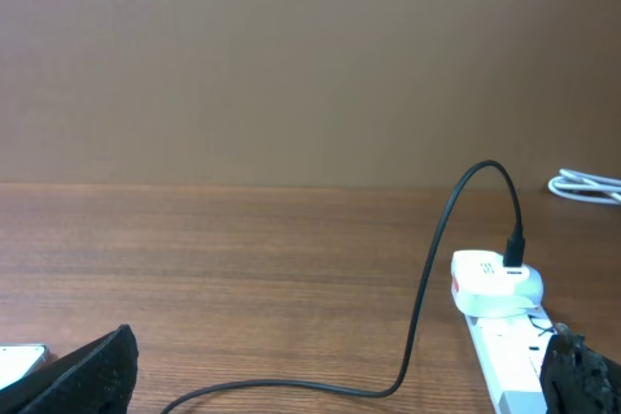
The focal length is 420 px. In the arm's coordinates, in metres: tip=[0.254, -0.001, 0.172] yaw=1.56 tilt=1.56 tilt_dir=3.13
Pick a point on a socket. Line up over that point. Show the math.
Socket: at (510, 353)
Going straight down, the gripper lands: below the picture
Offset right in the picture ≈ 0.127 m
Offset up in the picture ≈ 0.161 m
Picture right, in the arm's axes = (cos(yaw), sin(yaw)) = (cos(1.56), sin(1.56)) = (0.011, 1.000)
Picture up, in the arm's axes = (-sin(yaw), cos(yaw)) = (-1.000, 0.011)
Move = offset right × picture right + offset up × picture up = 0.127 × (0.011, 1.000) + 0.161 × (-1.000, 0.011) = (-0.160, 0.129) m
New position = tip + move = (0.254, -0.001) + (-0.160, 0.129) = (0.094, 0.128) m
Length of the move = √((-0.160)² + 0.129²) = 0.206 m
Lined up to begin with (within 0.02 m)? 0.206 ≥ 0.02, so no
